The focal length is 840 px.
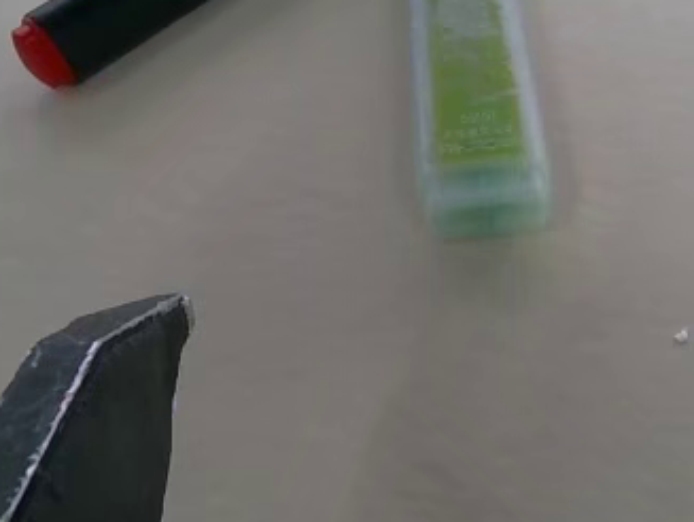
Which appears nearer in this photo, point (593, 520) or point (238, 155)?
point (593, 520)

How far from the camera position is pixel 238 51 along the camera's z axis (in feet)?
0.662

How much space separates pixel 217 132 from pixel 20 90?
5.7 centimetres

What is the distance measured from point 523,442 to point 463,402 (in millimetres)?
12

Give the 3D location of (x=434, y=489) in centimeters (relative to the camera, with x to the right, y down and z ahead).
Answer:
(1.4, 3.5, 13.1)

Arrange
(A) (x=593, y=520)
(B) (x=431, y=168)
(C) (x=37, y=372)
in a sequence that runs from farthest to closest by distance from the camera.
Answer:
(B) (x=431, y=168) > (A) (x=593, y=520) > (C) (x=37, y=372)

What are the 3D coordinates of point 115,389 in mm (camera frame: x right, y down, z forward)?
(-21, 12, 78)

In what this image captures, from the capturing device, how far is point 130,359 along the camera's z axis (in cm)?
8.2

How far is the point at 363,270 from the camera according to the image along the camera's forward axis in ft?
0.523

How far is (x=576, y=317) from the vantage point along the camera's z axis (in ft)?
0.476

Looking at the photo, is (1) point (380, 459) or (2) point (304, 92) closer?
(1) point (380, 459)

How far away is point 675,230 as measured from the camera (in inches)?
5.98

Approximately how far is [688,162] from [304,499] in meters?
0.097

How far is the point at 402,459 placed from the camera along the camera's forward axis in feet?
0.442

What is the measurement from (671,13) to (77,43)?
0.453 feet

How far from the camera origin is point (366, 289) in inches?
6.18

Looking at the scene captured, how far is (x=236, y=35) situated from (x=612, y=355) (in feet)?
0.398

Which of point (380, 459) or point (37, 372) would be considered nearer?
point (37, 372)

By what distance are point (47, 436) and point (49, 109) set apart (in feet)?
0.500

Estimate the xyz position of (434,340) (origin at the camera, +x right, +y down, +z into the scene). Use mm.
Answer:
(15, 14, 148)

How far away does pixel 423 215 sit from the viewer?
164 millimetres

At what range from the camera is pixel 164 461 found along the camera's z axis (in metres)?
0.090

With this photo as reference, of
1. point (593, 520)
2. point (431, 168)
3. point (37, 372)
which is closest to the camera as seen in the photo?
point (37, 372)
